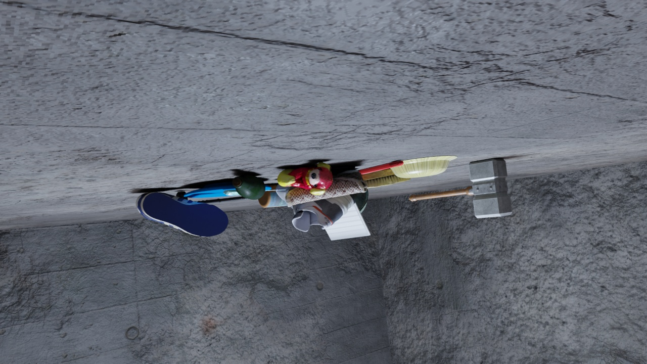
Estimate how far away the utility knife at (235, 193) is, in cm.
114.0
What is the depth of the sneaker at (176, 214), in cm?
122.6
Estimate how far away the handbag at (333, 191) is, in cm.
107.7
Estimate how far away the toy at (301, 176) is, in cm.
98.9
